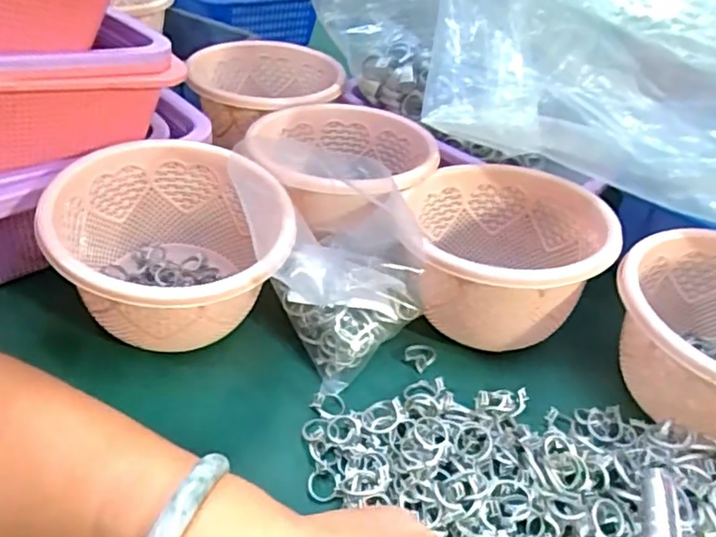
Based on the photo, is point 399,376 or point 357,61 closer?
point 399,376

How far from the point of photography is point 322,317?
0.40 metres

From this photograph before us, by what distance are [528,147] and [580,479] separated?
0.732 feet

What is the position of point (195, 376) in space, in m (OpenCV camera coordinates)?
(-0.106, 0.070, 0.400)

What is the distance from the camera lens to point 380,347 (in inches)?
17.03

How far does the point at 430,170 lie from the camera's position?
1.503ft

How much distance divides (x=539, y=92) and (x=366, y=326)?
0.659 ft

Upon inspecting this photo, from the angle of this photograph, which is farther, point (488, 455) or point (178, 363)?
point (178, 363)

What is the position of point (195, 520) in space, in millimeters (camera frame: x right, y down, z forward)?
(-59, 92, 224)

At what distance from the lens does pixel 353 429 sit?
1.187 feet

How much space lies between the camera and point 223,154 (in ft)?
1.41

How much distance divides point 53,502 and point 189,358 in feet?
0.59

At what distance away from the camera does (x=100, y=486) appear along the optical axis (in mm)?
234

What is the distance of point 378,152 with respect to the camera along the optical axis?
1.789 feet

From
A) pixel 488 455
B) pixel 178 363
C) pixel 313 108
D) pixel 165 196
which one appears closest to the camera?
pixel 488 455

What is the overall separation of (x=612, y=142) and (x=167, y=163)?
310mm

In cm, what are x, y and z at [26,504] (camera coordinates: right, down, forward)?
(-12.5, 8.9, 23.1)

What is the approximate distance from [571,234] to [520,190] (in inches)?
2.09

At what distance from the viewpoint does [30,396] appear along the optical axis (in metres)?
0.26

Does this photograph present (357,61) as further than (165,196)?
Yes

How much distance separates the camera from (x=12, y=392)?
0.26 meters

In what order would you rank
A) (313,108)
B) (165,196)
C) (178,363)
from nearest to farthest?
(178,363)
(165,196)
(313,108)

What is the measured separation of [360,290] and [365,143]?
0.629 ft
